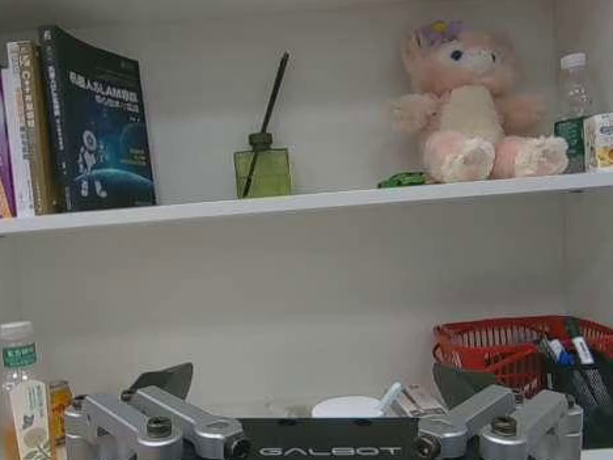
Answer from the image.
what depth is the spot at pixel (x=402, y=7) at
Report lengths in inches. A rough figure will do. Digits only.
35
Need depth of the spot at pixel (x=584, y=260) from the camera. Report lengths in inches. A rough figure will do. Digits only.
34
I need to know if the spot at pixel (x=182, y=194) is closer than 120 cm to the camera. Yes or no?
yes
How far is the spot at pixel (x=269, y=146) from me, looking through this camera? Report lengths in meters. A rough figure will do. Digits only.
0.86
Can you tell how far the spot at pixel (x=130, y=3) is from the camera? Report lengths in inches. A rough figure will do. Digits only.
31
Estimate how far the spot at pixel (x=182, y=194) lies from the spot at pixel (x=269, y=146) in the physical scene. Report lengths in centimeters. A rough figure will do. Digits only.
16
